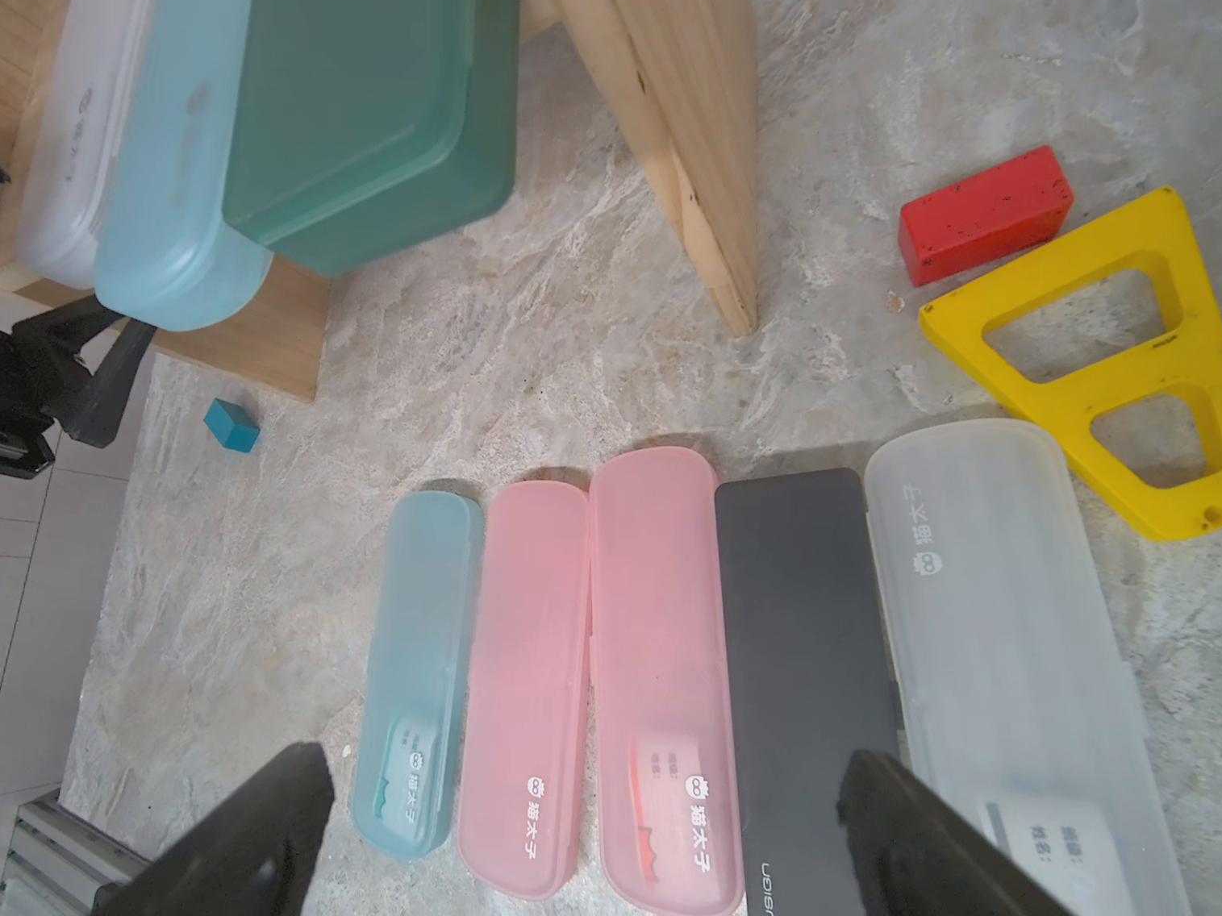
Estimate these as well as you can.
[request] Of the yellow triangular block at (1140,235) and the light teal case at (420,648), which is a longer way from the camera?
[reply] the light teal case
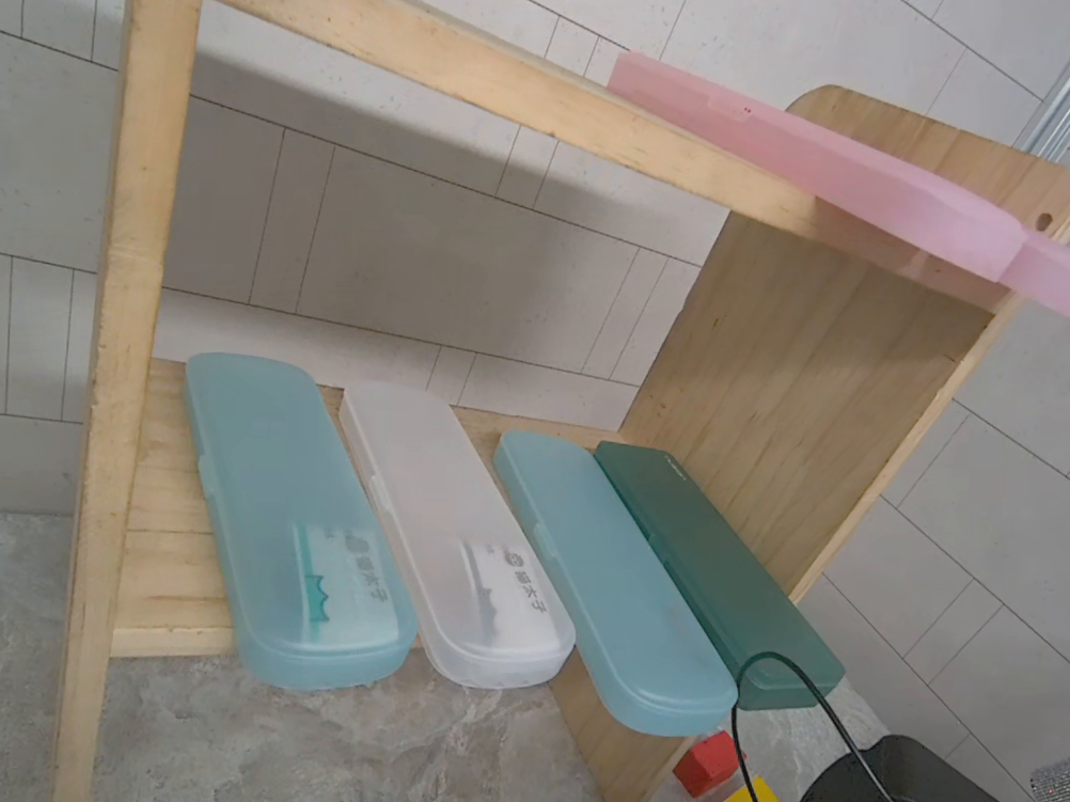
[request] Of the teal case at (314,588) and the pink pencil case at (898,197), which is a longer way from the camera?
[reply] the teal case
